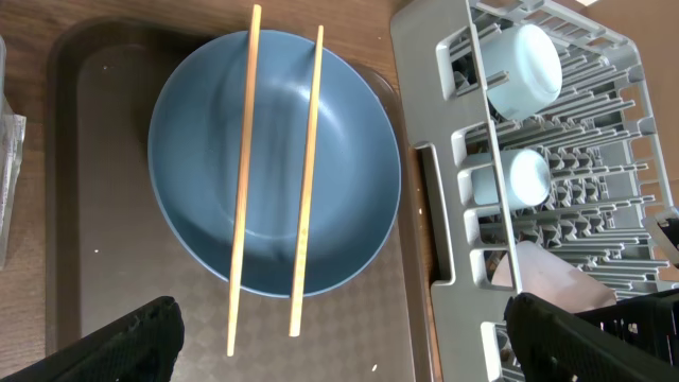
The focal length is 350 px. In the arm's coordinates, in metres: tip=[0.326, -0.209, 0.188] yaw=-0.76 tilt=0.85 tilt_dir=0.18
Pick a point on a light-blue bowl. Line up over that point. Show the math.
Light-blue bowl: at (194, 136)
Spot straight below the gripper: (193, 278)
Gap right in the picture ≈ -0.010 m
Gap up in the picture ≈ 0.105 m
Picture right, in the arm's axes = (cos(yaw), sin(yaw)) = (cos(-0.76), sin(-0.76)) = (0.725, -0.689)
Picture up, in the arm's axes = (-sin(yaw), cos(yaw)) = (0.689, 0.725)
Move = gap right × picture right + gap up × picture up = -0.010 × (0.725, -0.689) + 0.105 × (0.689, 0.725) = (0.065, 0.083) m
New position = tip + move = (0.326, -0.209) + (0.065, 0.083) = (0.391, -0.126) m
Distance to move = √(0.065² + 0.083²) = 0.105 m
Lined up to begin with (within 0.02 m)? 0.105 ≥ 0.02, so no
